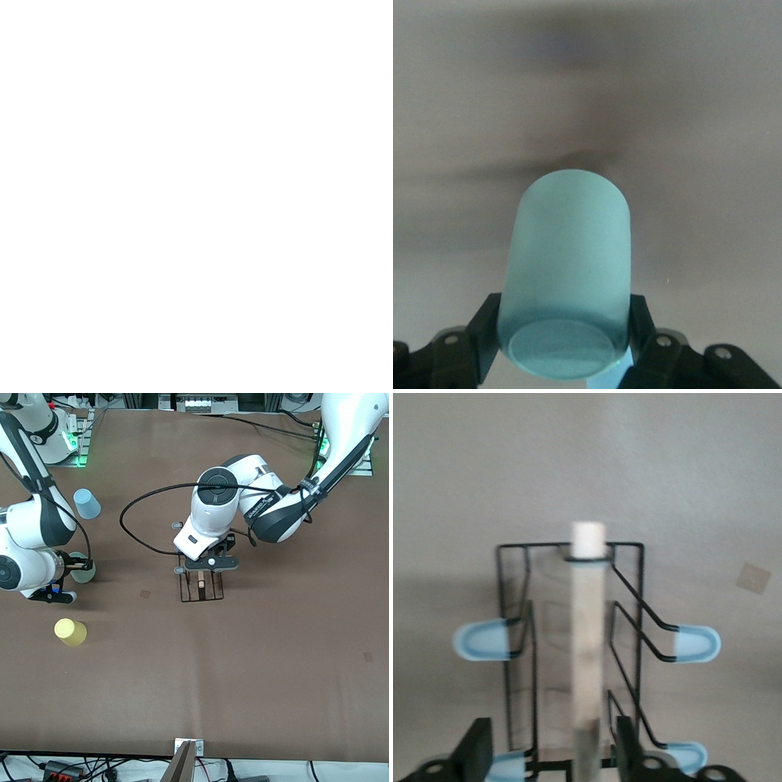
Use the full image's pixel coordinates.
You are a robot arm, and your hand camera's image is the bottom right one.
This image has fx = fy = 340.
lateral offset of the wooden rod located at (x=587, y=619) from the gripper fingers? Reply in plain English. -> 0.7 inches to the right to line up with the wooden rod located at (x=587, y=619).
Tell me the distance between the camera and the wooden rod located at (x=587, y=619). Reply in plain English. -> Depth: 6.7 inches.
How much should the hand move up or down, in its own frame, to line up with the wooden rod located at (x=587, y=619)? Reply in plain English. -> Offset is 2.1 inches up.
